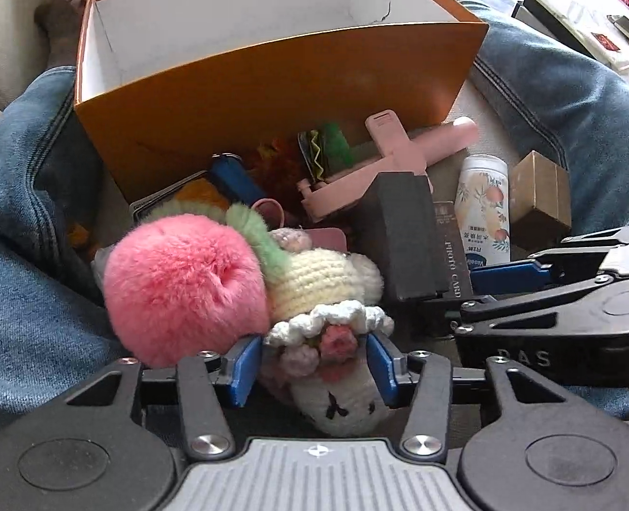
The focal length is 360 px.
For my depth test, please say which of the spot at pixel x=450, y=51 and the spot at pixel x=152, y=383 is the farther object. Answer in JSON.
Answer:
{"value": "spot at pixel x=450, y=51"}
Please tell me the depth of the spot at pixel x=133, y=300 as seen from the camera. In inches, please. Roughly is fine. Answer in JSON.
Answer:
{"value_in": 5}
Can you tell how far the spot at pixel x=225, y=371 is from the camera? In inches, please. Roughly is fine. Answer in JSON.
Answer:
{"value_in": 4}
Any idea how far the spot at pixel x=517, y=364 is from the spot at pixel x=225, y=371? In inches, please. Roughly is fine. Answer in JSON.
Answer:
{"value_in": 3}
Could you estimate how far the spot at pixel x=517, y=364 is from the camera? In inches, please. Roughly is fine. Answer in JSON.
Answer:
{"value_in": 3}
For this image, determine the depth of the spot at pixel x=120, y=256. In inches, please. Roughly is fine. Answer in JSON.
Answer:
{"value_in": 5}
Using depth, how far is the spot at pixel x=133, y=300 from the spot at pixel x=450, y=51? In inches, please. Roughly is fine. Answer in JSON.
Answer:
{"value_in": 9}
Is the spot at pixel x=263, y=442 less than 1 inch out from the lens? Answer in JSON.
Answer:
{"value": false}
